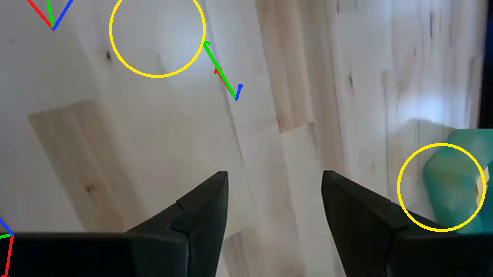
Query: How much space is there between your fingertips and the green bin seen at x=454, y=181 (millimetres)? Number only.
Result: 359
